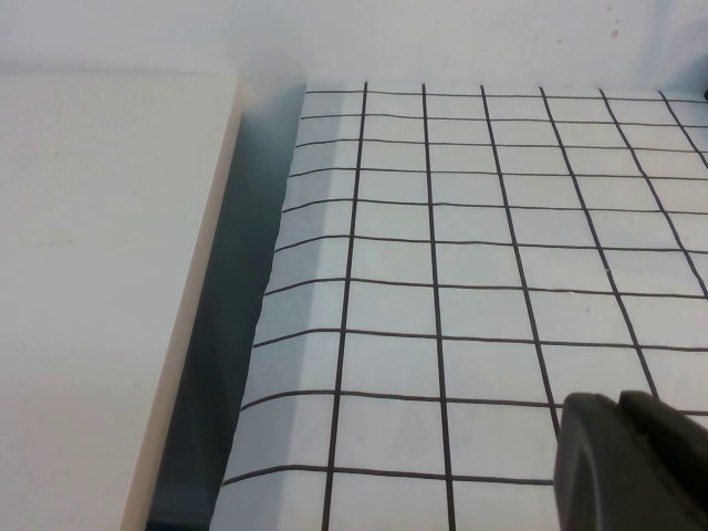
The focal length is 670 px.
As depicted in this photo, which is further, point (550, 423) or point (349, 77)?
point (349, 77)

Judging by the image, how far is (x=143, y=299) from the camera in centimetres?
37.9

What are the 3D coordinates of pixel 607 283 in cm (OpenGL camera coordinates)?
(15.7, -0.7, -42.3)

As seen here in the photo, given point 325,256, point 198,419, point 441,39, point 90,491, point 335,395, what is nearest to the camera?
point 90,491

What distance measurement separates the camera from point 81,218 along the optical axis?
0.433m

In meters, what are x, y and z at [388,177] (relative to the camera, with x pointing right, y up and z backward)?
(0.024, 0.071, -0.500)

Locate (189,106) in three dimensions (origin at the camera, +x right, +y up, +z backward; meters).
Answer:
(-0.137, 0.136, -0.557)

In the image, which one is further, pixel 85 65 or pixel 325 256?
pixel 85 65

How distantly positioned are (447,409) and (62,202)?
285 mm

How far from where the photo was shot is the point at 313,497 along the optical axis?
0.303m

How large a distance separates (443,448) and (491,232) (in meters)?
0.178

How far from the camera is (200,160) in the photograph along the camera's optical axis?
494 millimetres

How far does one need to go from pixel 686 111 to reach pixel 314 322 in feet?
1.377

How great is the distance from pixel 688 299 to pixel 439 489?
0.212 meters

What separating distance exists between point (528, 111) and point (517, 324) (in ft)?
0.885

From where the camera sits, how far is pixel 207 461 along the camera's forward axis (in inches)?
35.09

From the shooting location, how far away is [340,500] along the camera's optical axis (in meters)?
0.303

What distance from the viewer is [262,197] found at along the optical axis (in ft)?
2.224

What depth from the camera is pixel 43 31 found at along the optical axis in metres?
0.571

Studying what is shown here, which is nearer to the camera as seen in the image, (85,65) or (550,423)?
(550,423)

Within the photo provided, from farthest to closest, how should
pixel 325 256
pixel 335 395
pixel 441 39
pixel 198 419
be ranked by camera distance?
pixel 198 419 → pixel 441 39 → pixel 325 256 → pixel 335 395

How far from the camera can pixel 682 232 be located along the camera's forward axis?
0.465 metres

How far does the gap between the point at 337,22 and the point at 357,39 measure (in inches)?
0.87
